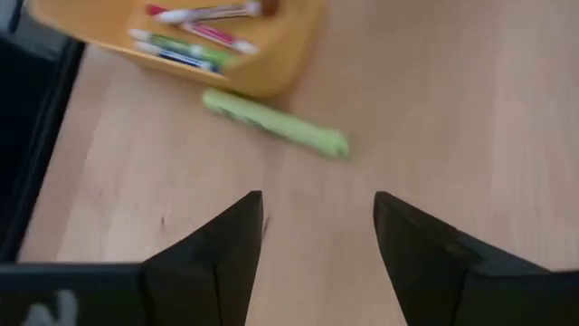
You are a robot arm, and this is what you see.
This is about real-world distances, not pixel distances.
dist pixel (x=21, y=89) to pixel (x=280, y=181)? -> 12.0 inches
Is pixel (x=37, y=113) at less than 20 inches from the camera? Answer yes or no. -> yes
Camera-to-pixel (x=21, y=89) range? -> 12.1 inches
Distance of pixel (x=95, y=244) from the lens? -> 9.8 inches
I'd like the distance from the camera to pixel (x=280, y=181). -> 8.7 inches
